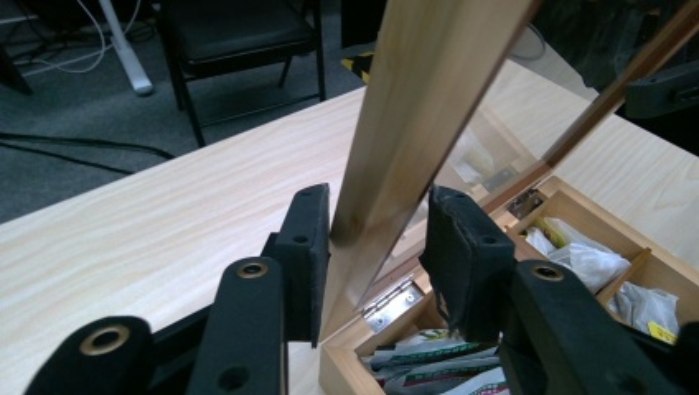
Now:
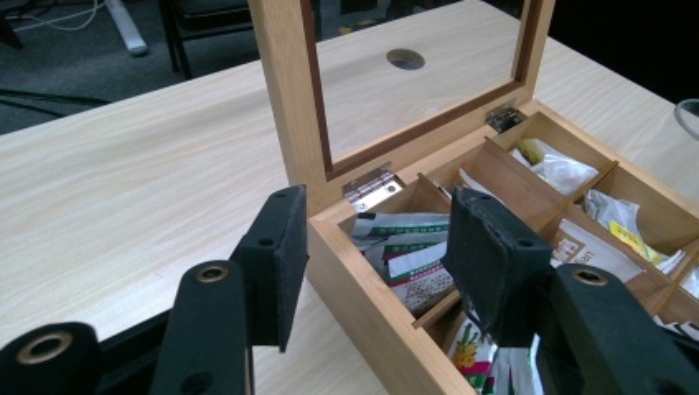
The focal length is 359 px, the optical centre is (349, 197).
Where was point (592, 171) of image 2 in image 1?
[623, 263]
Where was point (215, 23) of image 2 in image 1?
[219, 67]
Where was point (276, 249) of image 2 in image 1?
on the gripper
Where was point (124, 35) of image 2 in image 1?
[130, 76]
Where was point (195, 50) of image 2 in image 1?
[199, 88]
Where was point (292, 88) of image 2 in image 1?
hidden
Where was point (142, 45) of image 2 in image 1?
[148, 84]
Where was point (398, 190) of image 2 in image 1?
[416, 300]
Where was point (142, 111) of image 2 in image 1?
[145, 189]
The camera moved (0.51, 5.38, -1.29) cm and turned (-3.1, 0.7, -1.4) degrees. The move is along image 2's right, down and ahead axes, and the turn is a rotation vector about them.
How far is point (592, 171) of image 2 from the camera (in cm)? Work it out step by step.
In image 1: (623, 263)
Lens distortion: small
Without the rotation = (623, 263) rotated by (3.1, -0.7, 1.4) degrees = (612, 249)
Parallax in y = 249 − 171 = 78 px
Pixels from centre = 249 − 197 = 52 px
Depth = (focal length × move down − pixels from centre × move ahead) ÷ parallax = (359 × 5.38 − 52 × (-1.29)) ÷ 78 = (1931.42 − (-67.08)) ÷ 78 = 1998.5 ÷ 78 = 25.6 cm
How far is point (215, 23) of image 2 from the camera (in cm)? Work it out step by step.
In image 1: (219, 67)
Lens distortion: small
Without the rotation = (219, 67) rotated by (3.1, -0.7, 1.4) degrees = (215, 41)
Parallax in y = 41 − 23 = 18 px
Pixels from centre = 41 − 197 = -156 px
Depth = (focal length × move down − pixels from centre × move ahead) ÷ parallax = (359 × 5.38 − (-156) × (-1.29)) ÷ 18 = (1931.42 − 201.24) ÷ 18 = 1730.18 ÷ 18 = 96.1 cm
